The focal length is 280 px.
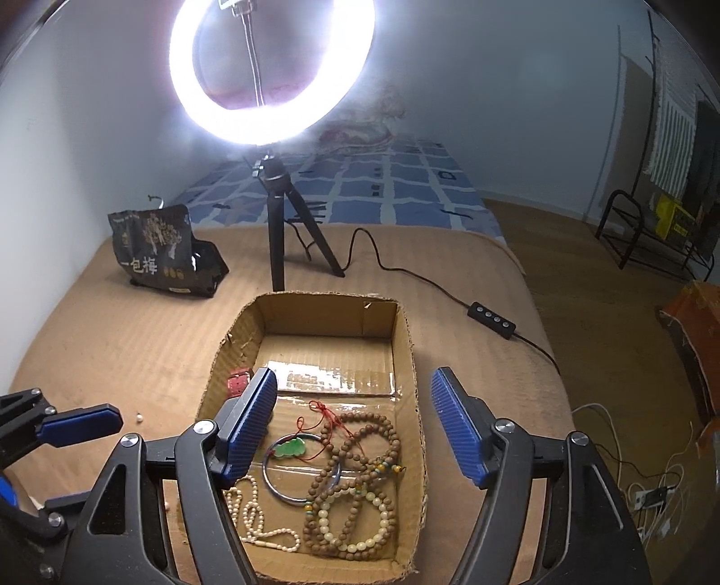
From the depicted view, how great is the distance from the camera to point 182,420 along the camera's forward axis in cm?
24.1

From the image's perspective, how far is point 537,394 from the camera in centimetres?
25.8

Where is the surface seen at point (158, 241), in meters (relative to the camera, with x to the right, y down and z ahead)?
(-0.301, -0.089, 0.342)

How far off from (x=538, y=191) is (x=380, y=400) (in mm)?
1752

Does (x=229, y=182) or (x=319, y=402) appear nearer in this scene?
(x=319, y=402)

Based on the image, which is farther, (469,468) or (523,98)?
(523,98)

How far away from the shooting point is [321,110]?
21.8 cm

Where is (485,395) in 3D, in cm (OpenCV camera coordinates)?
(14.3, 10.4, 26.4)

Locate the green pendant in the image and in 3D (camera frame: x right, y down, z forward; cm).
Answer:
(290,449), at (-5.8, 13.8, 22.4)

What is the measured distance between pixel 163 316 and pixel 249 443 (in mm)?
379

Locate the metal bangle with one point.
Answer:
(279, 491)

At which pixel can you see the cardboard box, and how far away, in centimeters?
(407, 351), 24.8 centimeters

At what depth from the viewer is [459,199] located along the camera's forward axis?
2.218 ft

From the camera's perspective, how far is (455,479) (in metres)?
0.202

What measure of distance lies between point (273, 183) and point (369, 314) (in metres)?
0.191

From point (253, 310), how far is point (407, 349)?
16.8 cm

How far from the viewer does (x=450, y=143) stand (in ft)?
4.172

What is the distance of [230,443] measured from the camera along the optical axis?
6.8 cm

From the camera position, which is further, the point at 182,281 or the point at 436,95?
the point at 436,95

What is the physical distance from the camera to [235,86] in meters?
0.218
